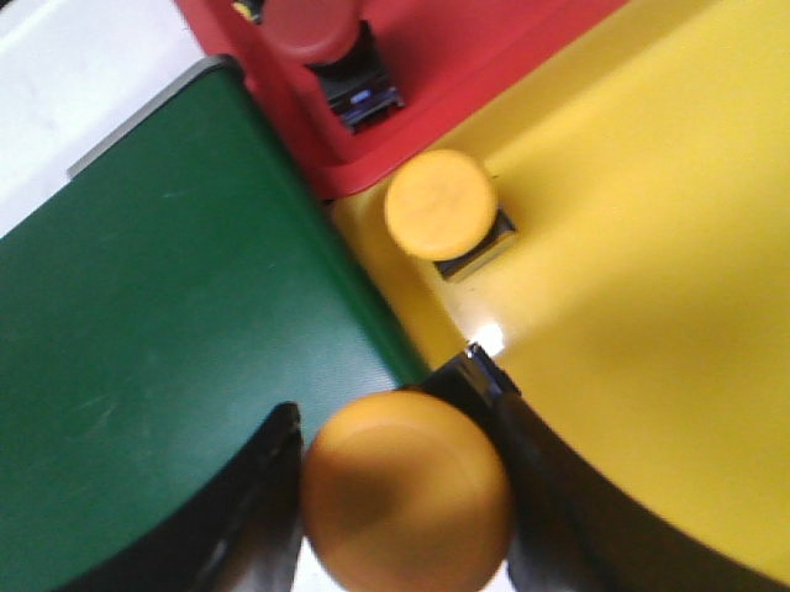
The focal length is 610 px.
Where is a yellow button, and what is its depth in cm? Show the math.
Pixel: (440, 206)
Edge pixels: (399, 245), (479, 166)
Apparent span = sqrt((479 - 399)^2 + (245 - 166)^2) = 112 px
Actual span ≈ 3.8 cm
Distance = focal length * actual span / apparent span = 610 * 3.8 / 112 = 20.7 cm
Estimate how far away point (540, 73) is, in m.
0.26
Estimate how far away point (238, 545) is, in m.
0.07
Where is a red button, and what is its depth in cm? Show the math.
Pixel: (314, 31)
Edge pixels: (266, 32), (358, 32)
Apparent span = 358 - 266 = 92 px
Actual span ≈ 3.4 cm
Distance = focal length * actual span / apparent span = 610 * 3.4 / 92 = 22.5 cm
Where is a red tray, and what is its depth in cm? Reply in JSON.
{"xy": [453, 52], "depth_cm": 28.7}
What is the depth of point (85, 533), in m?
0.23
